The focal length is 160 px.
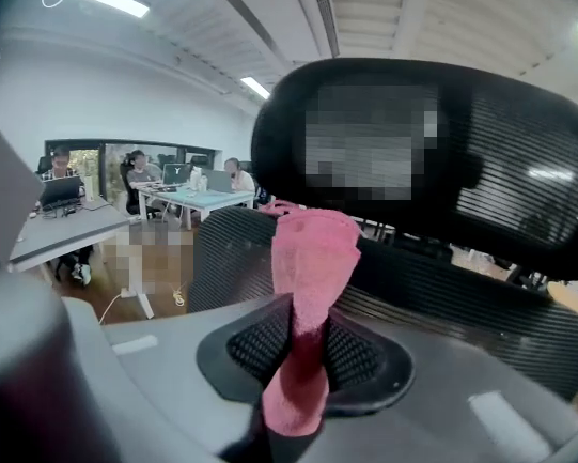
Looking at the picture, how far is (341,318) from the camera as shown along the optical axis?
0.08 metres

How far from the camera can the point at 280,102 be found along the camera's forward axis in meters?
0.12

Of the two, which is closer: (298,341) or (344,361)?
(344,361)

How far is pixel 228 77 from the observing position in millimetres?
2357

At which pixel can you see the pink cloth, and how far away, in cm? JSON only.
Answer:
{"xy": [312, 252], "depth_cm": 10.0}

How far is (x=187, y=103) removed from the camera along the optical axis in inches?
95.35

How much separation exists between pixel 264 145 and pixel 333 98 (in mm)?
76

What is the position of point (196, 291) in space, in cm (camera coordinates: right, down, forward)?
(-12.6, 8.1, 20.2)

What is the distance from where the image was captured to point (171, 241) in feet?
6.55

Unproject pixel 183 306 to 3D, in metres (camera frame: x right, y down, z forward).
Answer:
(-0.862, 0.607, 1.160)

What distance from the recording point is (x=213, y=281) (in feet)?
0.61

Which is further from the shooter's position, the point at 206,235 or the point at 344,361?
the point at 206,235

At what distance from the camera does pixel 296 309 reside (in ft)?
0.31

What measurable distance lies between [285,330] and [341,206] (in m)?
0.11

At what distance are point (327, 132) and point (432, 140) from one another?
0.09m

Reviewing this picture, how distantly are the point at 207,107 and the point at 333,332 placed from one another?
4.25m

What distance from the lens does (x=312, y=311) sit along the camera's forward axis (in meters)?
0.09

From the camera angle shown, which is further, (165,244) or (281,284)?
(165,244)
